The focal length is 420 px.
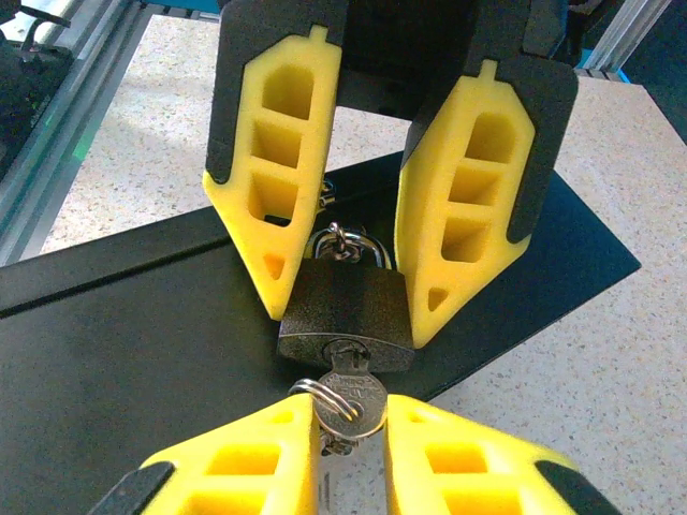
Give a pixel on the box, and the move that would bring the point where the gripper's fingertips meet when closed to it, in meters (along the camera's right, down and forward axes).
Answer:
(129,354), offset (-0.060, -0.009, 0.021)

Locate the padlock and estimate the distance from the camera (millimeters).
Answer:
(346, 311), 99 millimeters

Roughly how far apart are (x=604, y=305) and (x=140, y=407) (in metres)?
0.39

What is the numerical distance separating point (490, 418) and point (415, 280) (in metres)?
0.24

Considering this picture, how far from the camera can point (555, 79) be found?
0.09 meters

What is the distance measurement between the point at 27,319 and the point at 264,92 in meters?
0.09

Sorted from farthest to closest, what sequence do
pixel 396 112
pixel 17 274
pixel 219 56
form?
pixel 396 112 > pixel 17 274 > pixel 219 56

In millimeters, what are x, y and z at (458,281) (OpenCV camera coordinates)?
(27, 5, 99)

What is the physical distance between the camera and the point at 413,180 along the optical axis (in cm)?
11.8

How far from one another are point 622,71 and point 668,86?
0.10 meters

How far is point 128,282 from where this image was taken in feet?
0.41

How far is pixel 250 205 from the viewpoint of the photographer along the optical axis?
97mm

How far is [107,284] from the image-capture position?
0.12m

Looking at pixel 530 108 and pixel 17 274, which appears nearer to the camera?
pixel 530 108

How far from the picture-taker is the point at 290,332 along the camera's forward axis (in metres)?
0.10

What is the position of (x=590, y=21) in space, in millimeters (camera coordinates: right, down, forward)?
(65, -63, 109)

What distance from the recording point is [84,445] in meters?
0.10

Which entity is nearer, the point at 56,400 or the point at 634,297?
the point at 56,400

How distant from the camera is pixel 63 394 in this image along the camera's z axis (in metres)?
0.11
